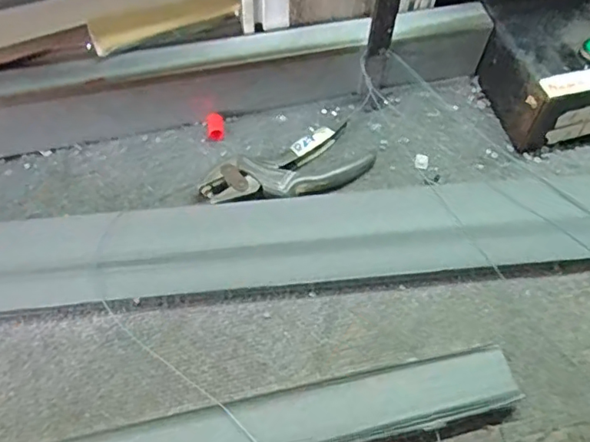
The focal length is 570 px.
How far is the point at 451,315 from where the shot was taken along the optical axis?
515 mm

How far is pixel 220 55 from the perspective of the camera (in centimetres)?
59.2

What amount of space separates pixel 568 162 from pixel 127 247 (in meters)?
0.46

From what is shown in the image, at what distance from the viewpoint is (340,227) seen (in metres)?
0.54

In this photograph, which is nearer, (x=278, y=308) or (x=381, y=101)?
(x=278, y=308)

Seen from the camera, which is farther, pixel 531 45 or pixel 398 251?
pixel 531 45

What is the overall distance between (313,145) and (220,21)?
166mm

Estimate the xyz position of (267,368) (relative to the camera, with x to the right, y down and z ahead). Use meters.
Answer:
(-0.023, 0.126, 0.486)

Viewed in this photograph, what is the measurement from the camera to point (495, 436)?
465mm

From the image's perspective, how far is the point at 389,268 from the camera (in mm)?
531

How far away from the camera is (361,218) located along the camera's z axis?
21.55 inches

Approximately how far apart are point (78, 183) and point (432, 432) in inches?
16.23

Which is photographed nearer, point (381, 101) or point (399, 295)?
point (399, 295)

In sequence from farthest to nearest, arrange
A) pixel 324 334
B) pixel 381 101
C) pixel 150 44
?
pixel 381 101
pixel 150 44
pixel 324 334

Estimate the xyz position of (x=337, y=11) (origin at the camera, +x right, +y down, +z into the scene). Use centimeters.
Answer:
(4.5, -22.3, 60.7)

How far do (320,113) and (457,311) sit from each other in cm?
26.6

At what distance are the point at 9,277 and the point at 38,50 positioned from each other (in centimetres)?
23.0

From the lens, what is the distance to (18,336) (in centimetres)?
49.8

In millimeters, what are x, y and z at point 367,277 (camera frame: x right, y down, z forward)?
(67, 52, 529)

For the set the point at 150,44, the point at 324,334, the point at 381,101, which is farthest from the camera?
the point at 381,101

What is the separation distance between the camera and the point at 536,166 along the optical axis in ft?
2.00

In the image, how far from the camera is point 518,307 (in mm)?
524

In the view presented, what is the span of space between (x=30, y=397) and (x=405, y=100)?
0.48m
